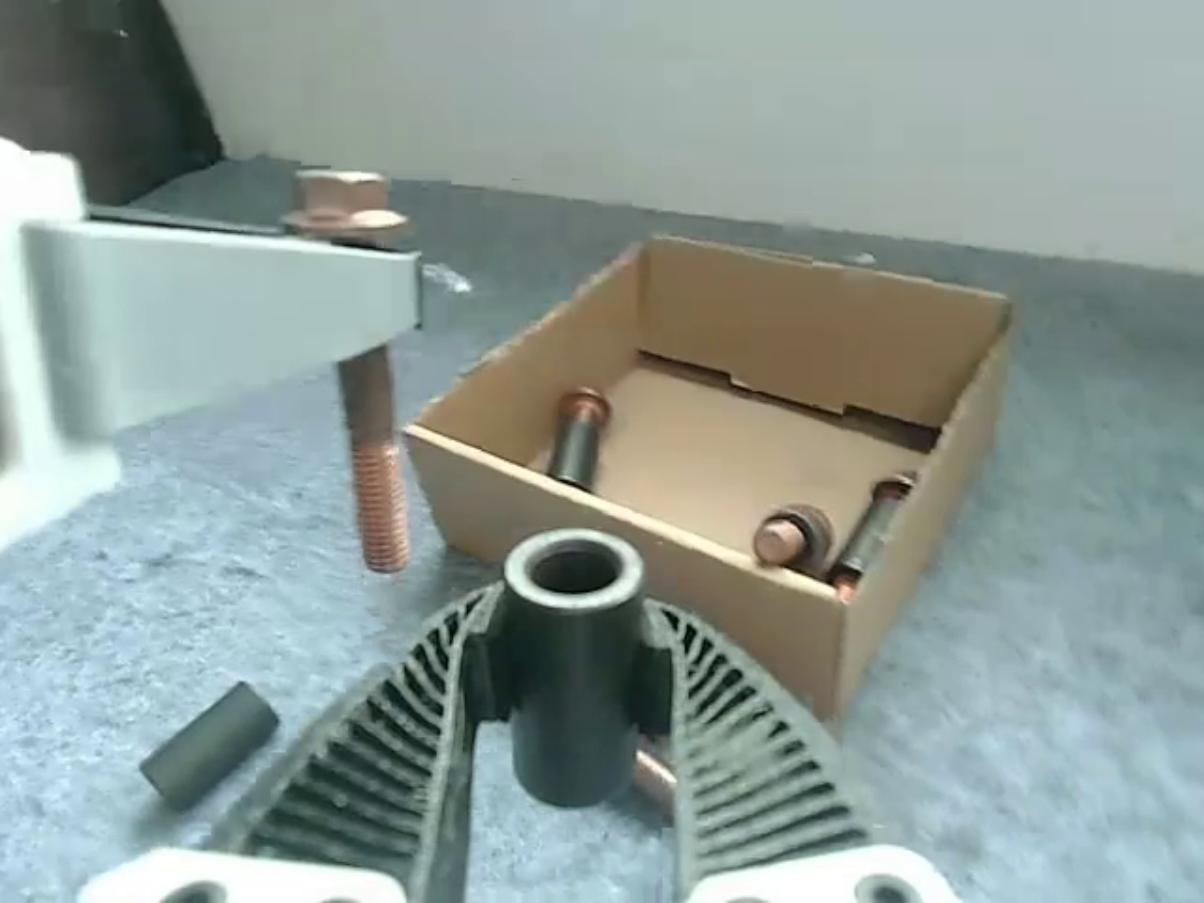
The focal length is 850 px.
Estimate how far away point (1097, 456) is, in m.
0.30
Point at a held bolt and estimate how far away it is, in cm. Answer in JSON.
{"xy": [371, 443], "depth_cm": 16.0}
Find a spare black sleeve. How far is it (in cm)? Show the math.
Pixel: (209, 740)
Edges: (191, 722), (232, 771)
Apparent size = sqrt((232 - 191)^2 + (771 - 722)^2) = 64 px
Real size ≈ 1.8 cm
Distance = focal length * real size / apparent size = 850 * 1.8 / 64 = 23.9 cm
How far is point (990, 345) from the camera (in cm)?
29.1
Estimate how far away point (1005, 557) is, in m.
0.27
